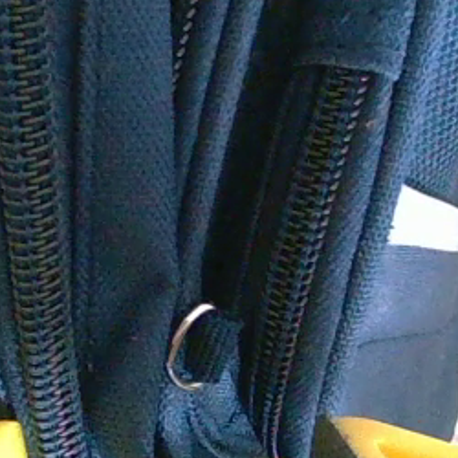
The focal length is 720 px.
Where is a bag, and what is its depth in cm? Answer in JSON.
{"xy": [193, 4], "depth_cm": 9.3}
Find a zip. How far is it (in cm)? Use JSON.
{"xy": [343, 88], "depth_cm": 9.7}
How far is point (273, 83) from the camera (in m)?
0.102
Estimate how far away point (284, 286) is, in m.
0.103
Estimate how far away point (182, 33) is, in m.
0.094
